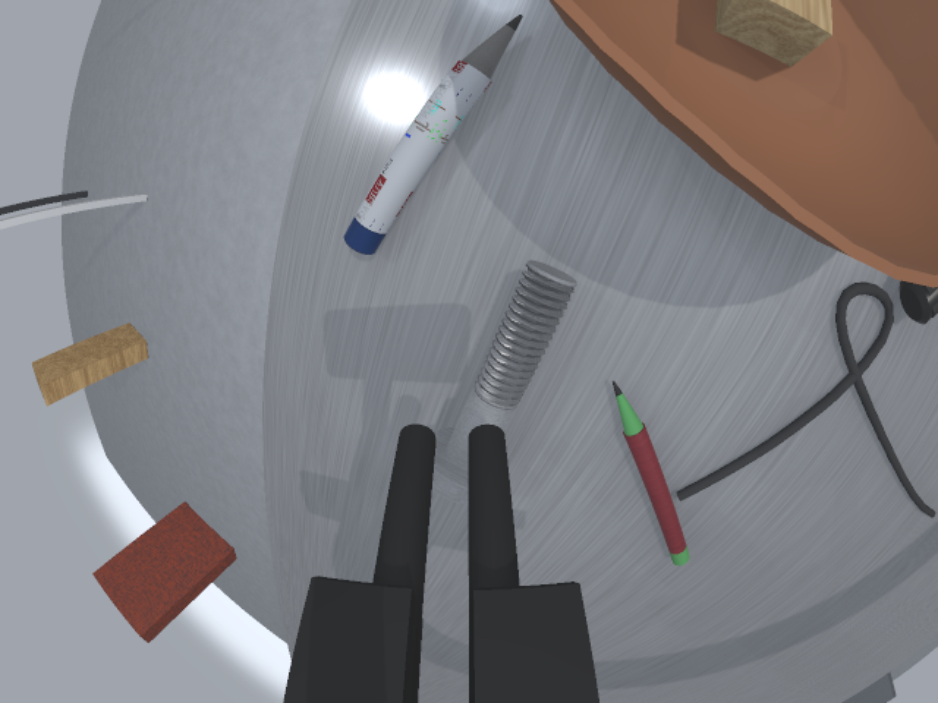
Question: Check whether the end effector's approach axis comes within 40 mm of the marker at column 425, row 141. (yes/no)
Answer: no

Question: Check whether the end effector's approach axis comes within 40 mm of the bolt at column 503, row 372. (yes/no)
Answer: yes

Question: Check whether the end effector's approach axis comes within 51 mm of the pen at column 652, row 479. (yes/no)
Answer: no

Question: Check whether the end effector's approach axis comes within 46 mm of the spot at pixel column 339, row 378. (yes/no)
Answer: no

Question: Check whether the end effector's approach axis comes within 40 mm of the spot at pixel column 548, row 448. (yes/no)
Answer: no

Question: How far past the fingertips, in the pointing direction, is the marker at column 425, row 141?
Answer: roughly 6.4 cm

